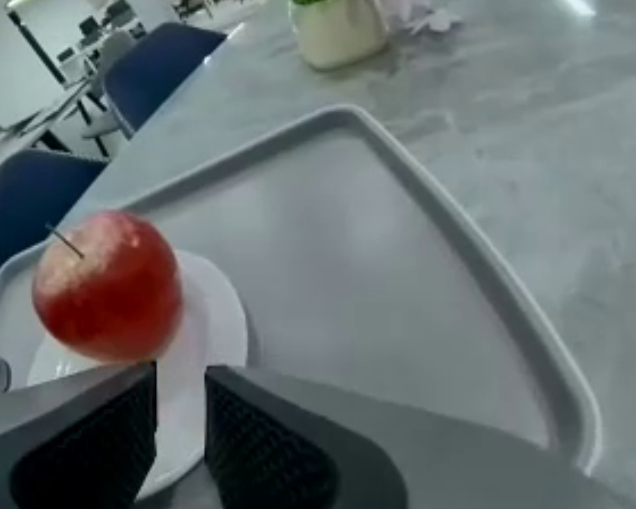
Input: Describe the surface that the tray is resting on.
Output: The tray is resting on a grey, marbled tabletop.
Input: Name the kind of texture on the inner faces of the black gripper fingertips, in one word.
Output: Textured
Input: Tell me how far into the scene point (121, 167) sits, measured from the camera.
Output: 37.2 centimetres
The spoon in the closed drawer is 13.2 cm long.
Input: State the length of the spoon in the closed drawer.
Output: The spoon in the closed drawer is 13.2 cm long.
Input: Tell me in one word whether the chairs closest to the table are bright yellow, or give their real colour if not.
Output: Blue
